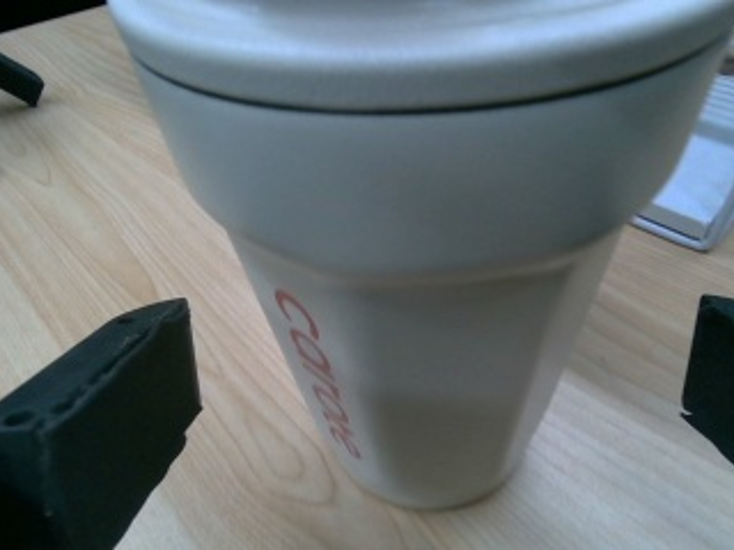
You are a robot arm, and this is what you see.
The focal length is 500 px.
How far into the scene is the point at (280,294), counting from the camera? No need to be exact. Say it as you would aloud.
Nine centimetres

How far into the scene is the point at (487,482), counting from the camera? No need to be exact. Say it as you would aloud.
Fourteen centimetres

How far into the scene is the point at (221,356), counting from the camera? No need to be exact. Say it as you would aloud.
Twenty centimetres

